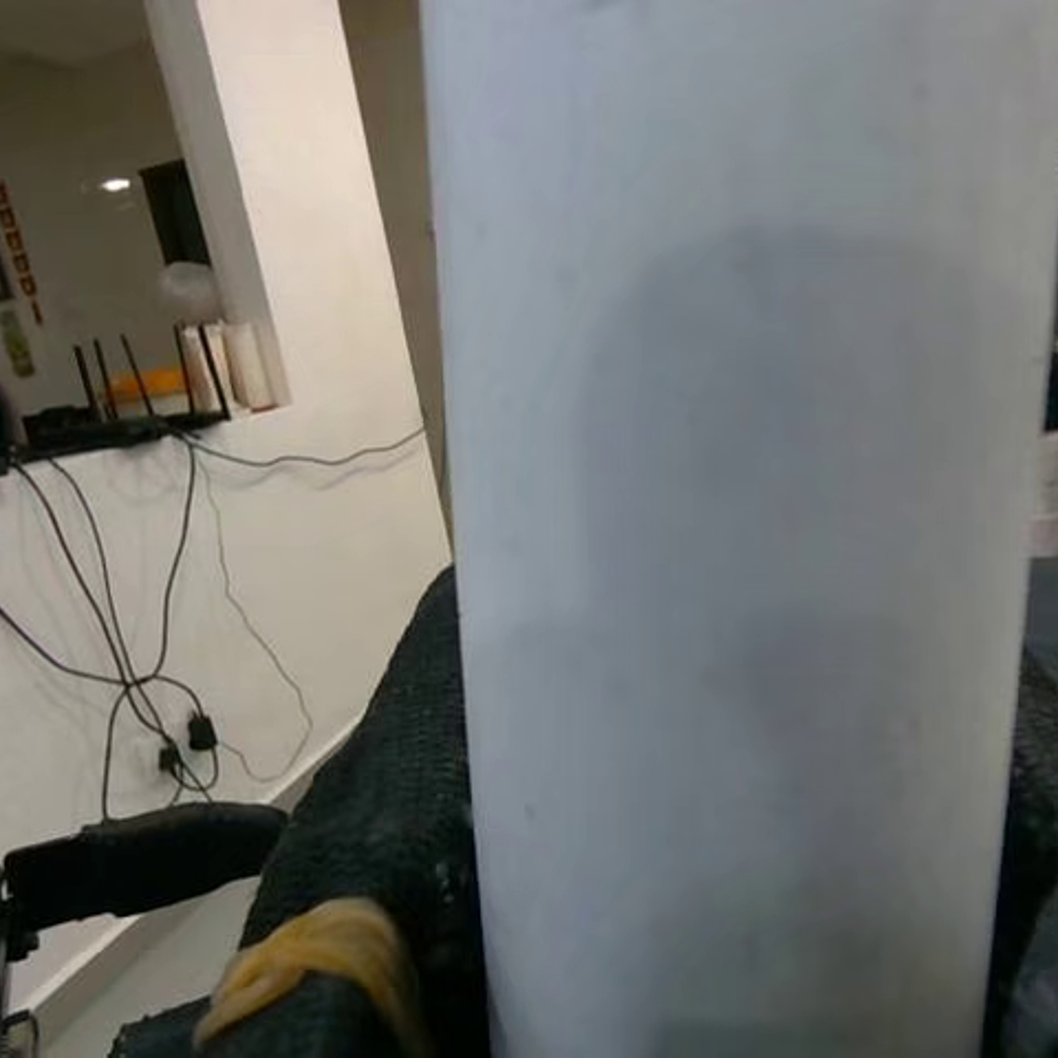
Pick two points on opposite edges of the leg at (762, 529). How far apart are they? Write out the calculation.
True size: about 4.0 cm
Opposite edges: (455, 529), (1030, 529)
Apparent size = 1030 - 455 = 575 px
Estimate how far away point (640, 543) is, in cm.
5.7
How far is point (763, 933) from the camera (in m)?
0.06
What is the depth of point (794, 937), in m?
0.06
